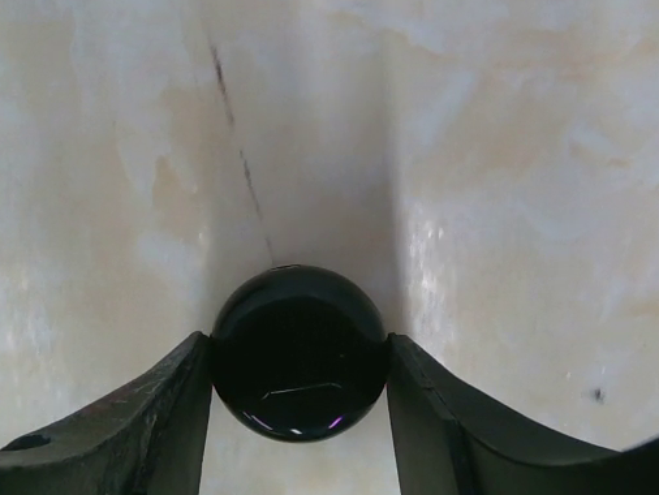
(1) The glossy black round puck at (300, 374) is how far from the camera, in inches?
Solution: 5.1 inches
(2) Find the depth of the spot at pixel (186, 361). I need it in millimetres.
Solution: 115 millimetres
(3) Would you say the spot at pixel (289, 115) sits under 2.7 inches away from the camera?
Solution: no
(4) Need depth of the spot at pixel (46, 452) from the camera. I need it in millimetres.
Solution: 64 millimetres
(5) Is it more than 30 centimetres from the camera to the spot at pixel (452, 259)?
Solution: no
